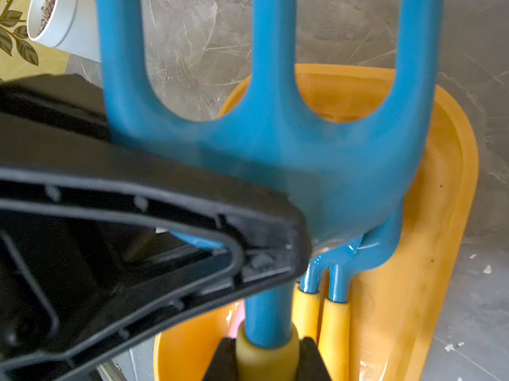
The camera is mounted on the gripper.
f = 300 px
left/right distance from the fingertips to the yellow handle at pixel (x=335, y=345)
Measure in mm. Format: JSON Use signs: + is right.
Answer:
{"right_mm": 49}
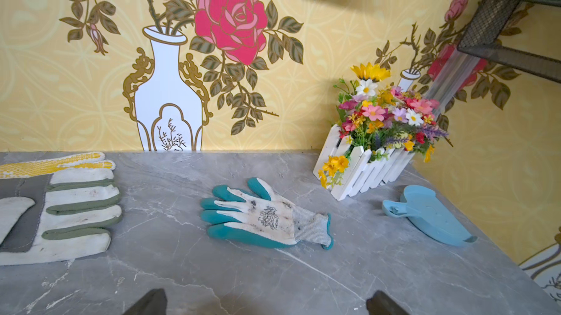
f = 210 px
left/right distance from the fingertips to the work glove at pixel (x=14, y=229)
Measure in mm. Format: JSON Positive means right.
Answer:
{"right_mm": -324}
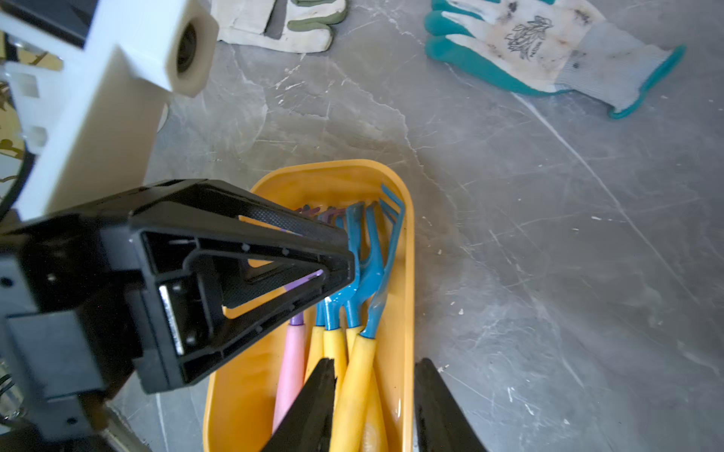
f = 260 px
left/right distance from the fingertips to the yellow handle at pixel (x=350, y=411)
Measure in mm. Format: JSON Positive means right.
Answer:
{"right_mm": -13}
